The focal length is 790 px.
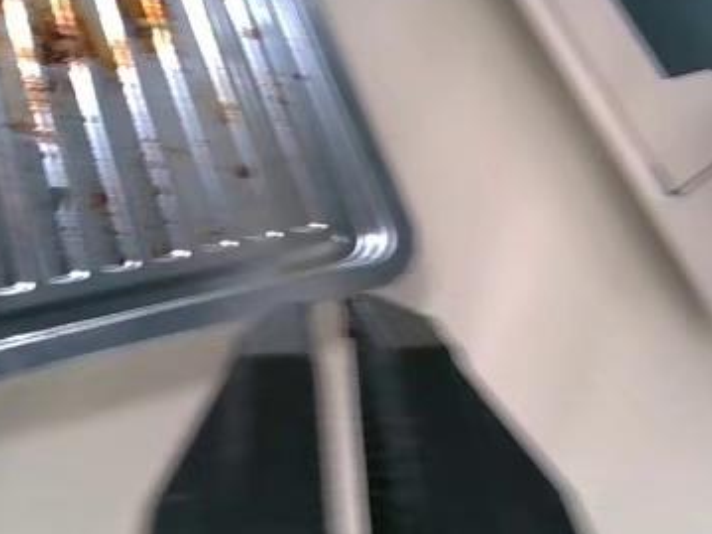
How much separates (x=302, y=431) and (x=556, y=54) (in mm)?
220

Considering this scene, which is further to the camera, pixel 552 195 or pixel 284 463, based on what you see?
pixel 552 195

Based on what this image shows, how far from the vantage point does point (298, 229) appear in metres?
0.215

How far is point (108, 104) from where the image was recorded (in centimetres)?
21.0

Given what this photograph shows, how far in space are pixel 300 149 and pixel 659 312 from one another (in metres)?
0.123

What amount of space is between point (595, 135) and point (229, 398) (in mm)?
215

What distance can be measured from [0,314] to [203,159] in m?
0.069

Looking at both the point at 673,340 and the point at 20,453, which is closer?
the point at 20,453

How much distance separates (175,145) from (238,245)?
3.4 cm

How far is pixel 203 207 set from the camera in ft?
0.681

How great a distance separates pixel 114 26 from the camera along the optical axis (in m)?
0.221

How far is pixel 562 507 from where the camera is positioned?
0.068 meters

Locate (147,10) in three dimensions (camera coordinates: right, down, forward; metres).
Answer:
(-0.062, -0.076, 0.228)

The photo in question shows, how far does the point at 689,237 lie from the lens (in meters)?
0.234

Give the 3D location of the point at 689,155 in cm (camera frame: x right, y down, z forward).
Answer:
(10.5, -3.5, 25.4)

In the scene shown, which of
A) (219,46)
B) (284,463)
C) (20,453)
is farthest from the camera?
(219,46)

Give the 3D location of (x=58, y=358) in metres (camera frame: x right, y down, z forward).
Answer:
(-0.068, 0.021, 0.174)

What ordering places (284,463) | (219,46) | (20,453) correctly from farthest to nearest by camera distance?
(219,46)
(20,453)
(284,463)

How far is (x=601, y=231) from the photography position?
0.836 ft

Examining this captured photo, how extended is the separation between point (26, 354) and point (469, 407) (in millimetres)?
127

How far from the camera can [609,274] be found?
0.252 metres

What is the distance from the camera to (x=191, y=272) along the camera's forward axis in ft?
0.649

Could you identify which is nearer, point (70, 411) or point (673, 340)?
point (70, 411)
